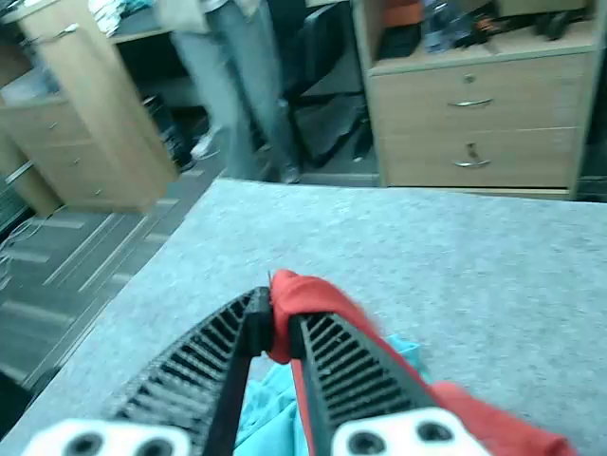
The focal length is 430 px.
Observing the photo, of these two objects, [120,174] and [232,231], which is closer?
[232,231]

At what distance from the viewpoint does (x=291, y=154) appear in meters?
1.84

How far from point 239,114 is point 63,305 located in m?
1.06

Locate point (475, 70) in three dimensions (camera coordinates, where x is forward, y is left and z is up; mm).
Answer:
(1121, -472, 394)

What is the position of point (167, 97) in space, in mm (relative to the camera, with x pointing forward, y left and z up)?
(2492, 725, 724)

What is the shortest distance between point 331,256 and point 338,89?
1849 mm

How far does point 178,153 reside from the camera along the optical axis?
7.849 feet

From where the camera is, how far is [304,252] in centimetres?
54.5

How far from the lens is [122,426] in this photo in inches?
2.89

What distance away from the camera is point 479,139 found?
124.9 centimetres

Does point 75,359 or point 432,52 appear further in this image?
point 432,52

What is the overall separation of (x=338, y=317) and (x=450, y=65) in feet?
3.89

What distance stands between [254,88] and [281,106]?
0.447 feet

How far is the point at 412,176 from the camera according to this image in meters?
1.42

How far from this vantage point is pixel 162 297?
554 mm

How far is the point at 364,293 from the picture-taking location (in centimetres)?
47.0

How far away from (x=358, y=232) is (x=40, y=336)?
1.60 meters

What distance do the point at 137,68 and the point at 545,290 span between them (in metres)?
2.35

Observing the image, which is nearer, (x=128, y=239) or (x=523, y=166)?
(x=523, y=166)

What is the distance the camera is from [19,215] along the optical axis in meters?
2.38

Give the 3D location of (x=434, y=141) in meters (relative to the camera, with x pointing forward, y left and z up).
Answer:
(1.306, -0.428, 0.248)

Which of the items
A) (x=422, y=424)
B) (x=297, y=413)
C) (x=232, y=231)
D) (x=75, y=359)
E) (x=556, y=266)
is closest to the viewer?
(x=422, y=424)

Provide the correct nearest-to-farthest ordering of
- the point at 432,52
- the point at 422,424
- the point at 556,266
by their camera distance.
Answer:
the point at 422,424
the point at 556,266
the point at 432,52
